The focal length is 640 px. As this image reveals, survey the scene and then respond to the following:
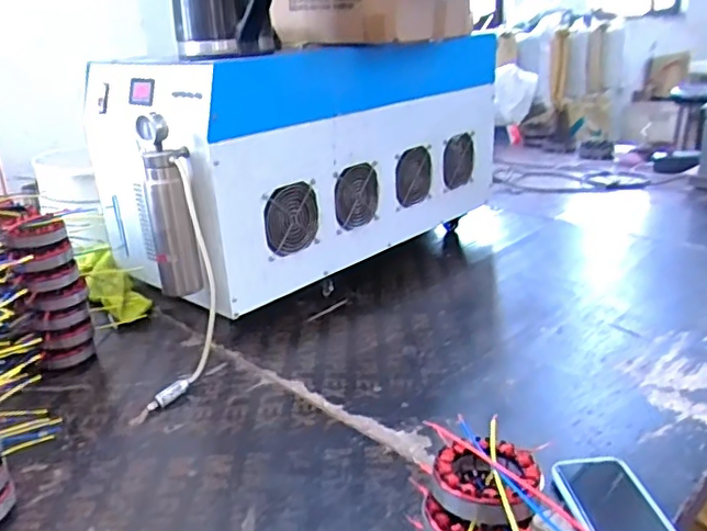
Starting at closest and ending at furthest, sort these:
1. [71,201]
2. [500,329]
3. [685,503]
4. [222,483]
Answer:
[685,503]
[222,483]
[500,329]
[71,201]

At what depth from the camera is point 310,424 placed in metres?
0.799

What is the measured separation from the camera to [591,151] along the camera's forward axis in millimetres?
2038

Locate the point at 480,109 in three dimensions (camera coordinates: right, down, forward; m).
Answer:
(0.271, -0.334, 1.372)

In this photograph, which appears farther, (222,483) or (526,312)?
(526,312)

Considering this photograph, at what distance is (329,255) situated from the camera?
111.8cm

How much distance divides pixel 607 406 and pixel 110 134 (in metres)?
0.874

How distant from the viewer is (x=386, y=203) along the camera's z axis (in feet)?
3.946

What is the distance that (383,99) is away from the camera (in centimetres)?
112.2

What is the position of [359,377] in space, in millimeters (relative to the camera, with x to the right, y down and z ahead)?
(8, 157, 897)

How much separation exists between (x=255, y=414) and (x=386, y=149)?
1.835 ft

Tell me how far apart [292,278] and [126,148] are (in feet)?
1.159

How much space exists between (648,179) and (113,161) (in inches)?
54.51

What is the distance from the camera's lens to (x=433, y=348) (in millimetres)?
977

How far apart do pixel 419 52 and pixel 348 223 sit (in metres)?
0.320

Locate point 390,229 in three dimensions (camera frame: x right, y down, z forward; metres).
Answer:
(0.070, -0.068, 1.223)

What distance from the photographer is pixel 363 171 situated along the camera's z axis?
1143 millimetres

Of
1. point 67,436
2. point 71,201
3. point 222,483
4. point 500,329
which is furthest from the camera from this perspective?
point 71,201

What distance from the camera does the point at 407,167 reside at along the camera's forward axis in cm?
122.5

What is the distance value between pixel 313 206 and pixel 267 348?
0.815 ft

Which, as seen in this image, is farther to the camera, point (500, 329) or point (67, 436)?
point (500, 329)

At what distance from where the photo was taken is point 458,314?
3.645ft

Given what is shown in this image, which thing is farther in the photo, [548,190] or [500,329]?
[548,190]
